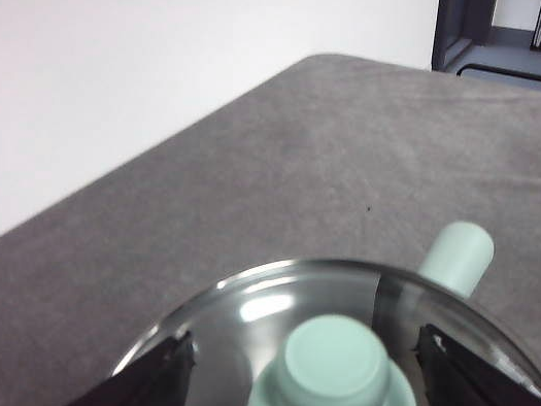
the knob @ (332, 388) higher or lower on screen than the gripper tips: Lower.
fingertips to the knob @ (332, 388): Right by 0.006 m, down by 0.009 m and back by 0.008 m.
